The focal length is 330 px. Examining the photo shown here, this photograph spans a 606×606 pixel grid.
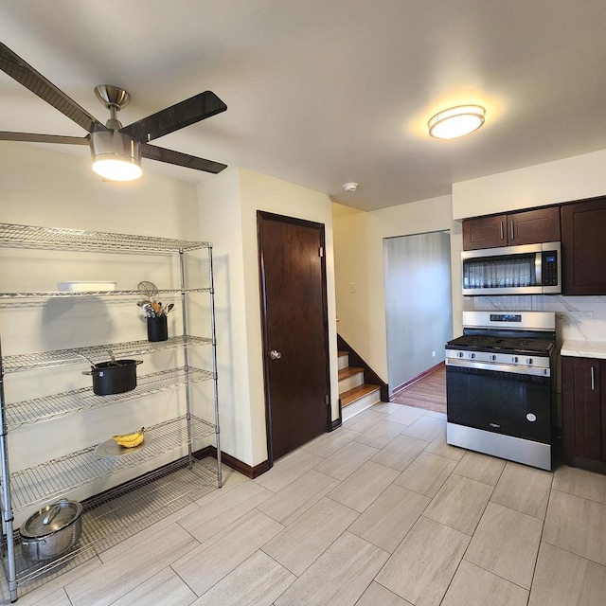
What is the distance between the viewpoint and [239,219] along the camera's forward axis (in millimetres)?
2613

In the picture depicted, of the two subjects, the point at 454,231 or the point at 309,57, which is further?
the point at 454,231

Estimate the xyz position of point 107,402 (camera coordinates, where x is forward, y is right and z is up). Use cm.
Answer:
(212, -125, -64)

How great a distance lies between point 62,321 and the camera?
7.31 feet

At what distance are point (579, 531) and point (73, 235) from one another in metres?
3.49

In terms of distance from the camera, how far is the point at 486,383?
277 cm

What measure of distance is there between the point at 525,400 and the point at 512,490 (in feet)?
2.22

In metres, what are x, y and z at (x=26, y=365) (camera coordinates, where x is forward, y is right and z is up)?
(1.78, -1.48, -0.34)

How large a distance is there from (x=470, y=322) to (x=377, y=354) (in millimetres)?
1300

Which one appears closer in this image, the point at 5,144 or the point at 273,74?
the point at 273,74

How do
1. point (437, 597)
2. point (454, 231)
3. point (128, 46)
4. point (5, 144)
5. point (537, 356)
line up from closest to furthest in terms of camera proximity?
1. point (128, 46)
2. point (437, 597)
3. point (5, 144)
4. point (537, 356)
5. point (454, 231)

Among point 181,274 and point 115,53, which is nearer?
point 115,53

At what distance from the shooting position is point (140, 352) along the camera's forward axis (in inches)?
83.6

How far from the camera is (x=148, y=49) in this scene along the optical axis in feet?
4.29

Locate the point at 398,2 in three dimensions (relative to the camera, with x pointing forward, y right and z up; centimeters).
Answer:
(116, 33, 105)

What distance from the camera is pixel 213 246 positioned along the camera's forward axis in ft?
9.39

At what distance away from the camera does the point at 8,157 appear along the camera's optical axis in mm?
2025

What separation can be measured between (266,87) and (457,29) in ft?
2.74

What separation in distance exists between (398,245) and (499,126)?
246 cm

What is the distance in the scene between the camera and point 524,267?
2.86 m

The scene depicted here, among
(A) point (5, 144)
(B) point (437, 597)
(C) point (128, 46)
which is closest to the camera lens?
(C) point (128, 46)

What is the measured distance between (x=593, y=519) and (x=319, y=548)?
168 centimetres

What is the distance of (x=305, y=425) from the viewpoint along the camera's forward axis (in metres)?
3.18
